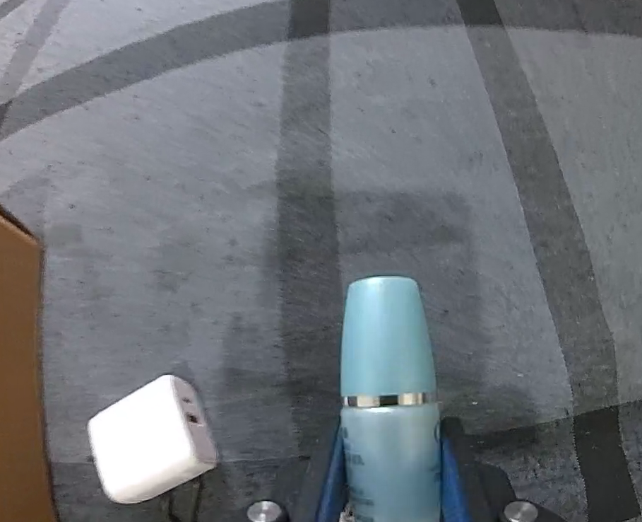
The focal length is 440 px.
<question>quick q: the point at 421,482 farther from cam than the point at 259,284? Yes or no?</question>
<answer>no</answer>
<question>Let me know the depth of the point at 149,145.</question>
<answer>24.5 centimetres</answer>
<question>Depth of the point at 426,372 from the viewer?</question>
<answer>10.5 centimetres</answer>
